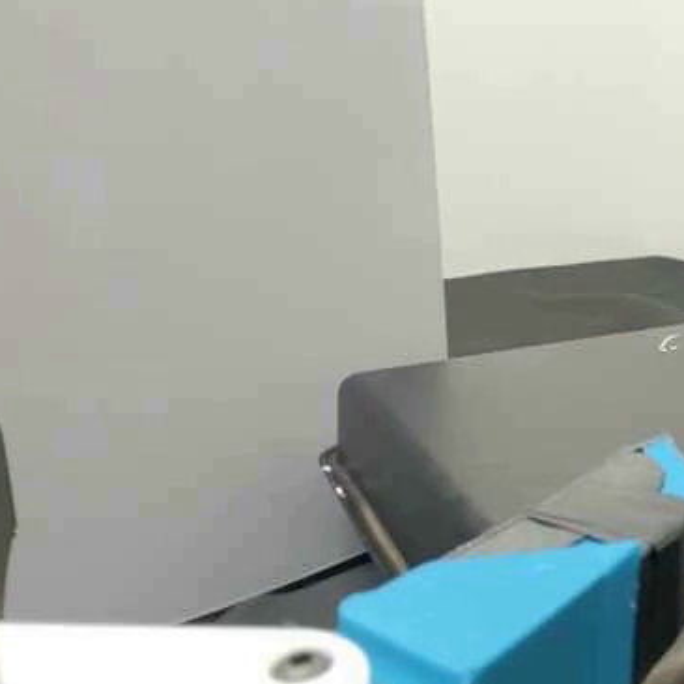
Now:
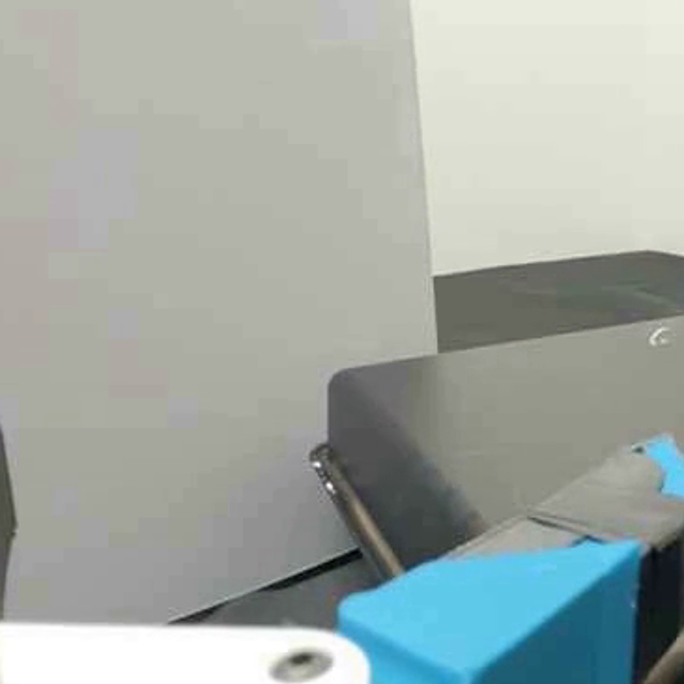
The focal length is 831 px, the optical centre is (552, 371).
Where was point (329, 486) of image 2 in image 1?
[339, 491]
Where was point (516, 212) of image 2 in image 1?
[526, 216]
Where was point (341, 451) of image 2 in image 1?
[350, 455]
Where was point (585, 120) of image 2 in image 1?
[595, 125]
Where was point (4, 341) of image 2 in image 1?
[19, 343]
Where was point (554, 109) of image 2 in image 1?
[564, 113]
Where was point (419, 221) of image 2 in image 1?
[430, 226]
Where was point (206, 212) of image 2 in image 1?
[219, 216]
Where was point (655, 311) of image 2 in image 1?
[665, 318]
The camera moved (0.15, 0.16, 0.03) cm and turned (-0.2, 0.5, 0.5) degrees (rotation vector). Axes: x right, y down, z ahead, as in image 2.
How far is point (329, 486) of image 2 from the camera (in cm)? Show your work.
Same point in image 1: (339, 491)
Lens distortion: small
Without the rotation = (339, 491) rotated by (0.2, -0.5, -0.5) degrees = (332, 490)
Disparity in y = 490 - 486 = 4 px, too small to triangulate
Depth ≈ 40.2 cm
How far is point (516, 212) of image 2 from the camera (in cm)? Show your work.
Same point in image 1: (526, 216)
Lens distortion: small
Without the rotation = (526, 216) rotated by (0.2, -0.5, -0.5) degrees = (517, 213)
Disparity in x = 517 - 516 = 1 px, too small to triangulate
Depth ≈ 128.7 cm
